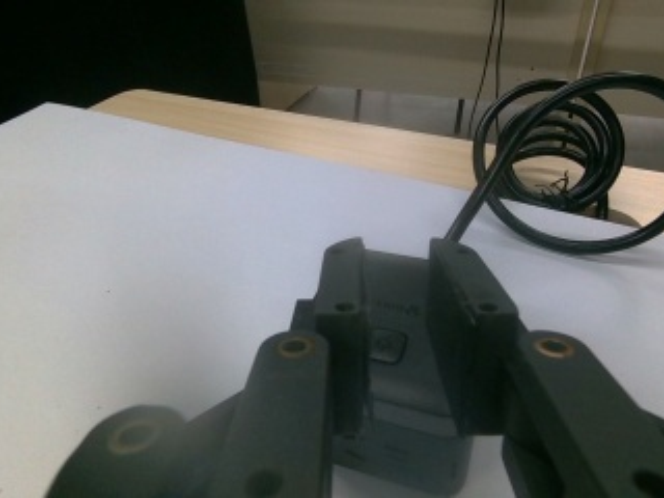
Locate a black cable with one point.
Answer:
[582,156]

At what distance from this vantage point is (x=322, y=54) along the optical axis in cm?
152.0

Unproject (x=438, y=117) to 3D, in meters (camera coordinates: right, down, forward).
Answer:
(0.372, -0.456, 1.543)

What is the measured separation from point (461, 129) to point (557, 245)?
1.36 m

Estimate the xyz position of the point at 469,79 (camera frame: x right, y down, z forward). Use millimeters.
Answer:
(416, -509, 1331)

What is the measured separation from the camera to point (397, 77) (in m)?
1.44

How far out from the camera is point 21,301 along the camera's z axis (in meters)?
0.26

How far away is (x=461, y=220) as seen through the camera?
8.31 inches

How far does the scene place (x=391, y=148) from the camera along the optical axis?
0.38 meters

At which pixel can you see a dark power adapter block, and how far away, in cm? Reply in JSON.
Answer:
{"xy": [395, 351], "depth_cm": 13.3}

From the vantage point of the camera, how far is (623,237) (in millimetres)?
219

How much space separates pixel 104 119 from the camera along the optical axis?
1.457 feet

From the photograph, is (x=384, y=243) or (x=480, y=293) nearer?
(x=480, y=293)

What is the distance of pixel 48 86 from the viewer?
0.81 metres

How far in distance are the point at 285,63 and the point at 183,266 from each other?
1.50 meters

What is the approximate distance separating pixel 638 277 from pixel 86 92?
94.0cm

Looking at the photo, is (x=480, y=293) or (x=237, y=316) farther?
(x=237, y=316)

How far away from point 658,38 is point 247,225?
125.6 cm

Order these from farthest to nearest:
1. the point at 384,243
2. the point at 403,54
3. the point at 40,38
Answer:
1. the point at 403,54
2. the point at 40,38
3. the point at 384,243
